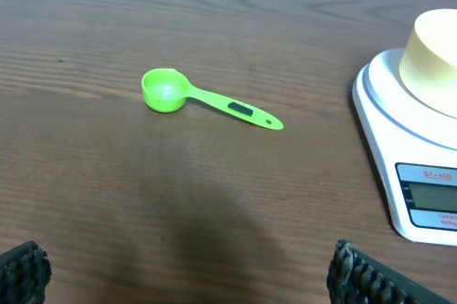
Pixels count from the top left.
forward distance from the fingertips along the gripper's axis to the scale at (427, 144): 16.8 cm
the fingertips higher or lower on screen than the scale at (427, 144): lower
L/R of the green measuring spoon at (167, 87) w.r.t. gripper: left
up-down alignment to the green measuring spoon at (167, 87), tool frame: 0.5 cm up
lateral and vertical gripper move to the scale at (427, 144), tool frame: 20.5 cm right; 3.1 cm down
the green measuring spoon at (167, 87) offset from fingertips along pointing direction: 21.7 cm
